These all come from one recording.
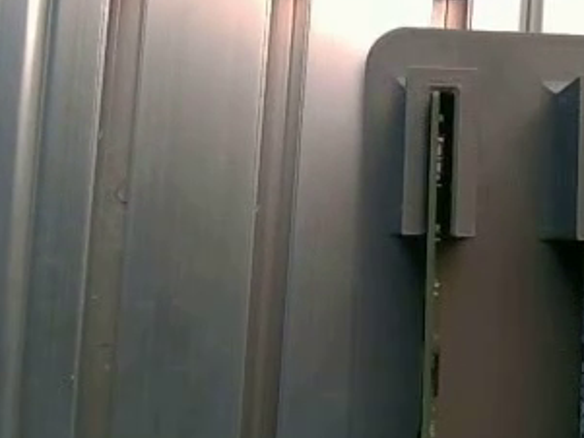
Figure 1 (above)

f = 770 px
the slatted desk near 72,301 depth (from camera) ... 19.4 cm
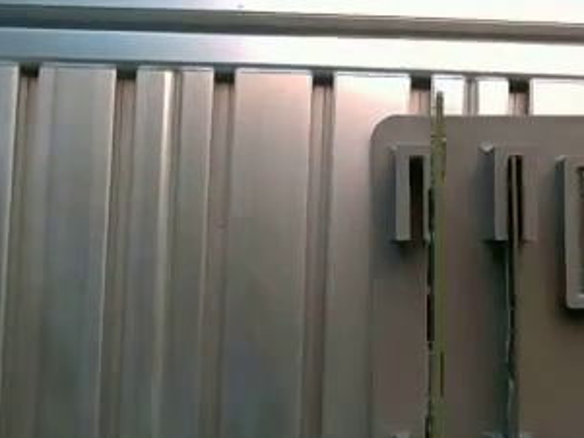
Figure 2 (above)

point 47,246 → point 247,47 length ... 11.3 cm
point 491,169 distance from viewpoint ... 27.7 cm
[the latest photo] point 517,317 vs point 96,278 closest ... point 517,317
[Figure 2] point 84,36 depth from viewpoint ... 32.2 cm
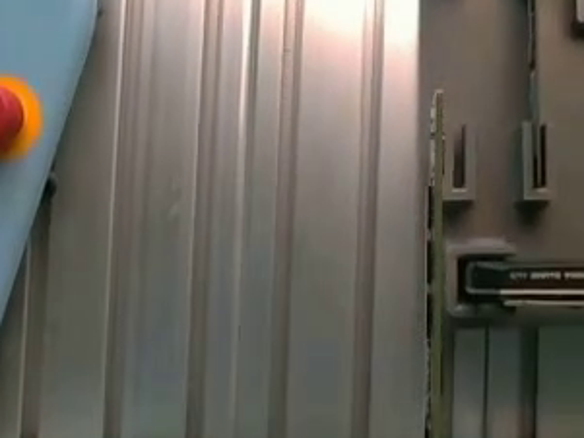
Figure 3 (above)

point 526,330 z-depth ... 35.7 cm
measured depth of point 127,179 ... 38.4 cm
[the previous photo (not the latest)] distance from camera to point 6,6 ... 32.7 cm
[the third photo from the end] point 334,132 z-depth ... 18.6 cm
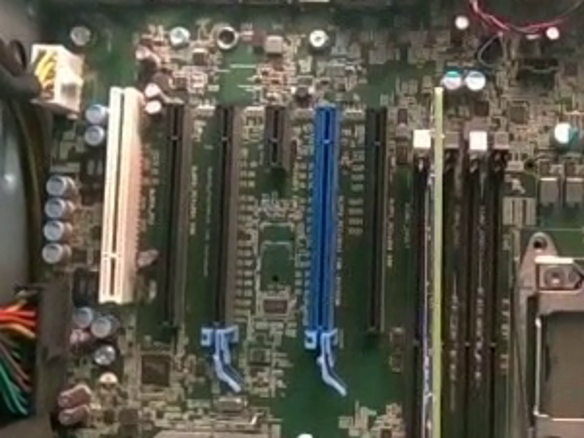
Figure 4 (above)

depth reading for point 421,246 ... 30.7 cm
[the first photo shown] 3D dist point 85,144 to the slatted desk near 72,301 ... 3.8 cm
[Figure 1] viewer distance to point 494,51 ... 17.8 cm
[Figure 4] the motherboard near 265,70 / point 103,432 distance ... 16.2 cm
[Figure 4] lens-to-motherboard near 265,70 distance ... 32.2 cm
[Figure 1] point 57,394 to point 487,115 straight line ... 12.3 cm
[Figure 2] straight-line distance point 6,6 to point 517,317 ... 23.9 cm
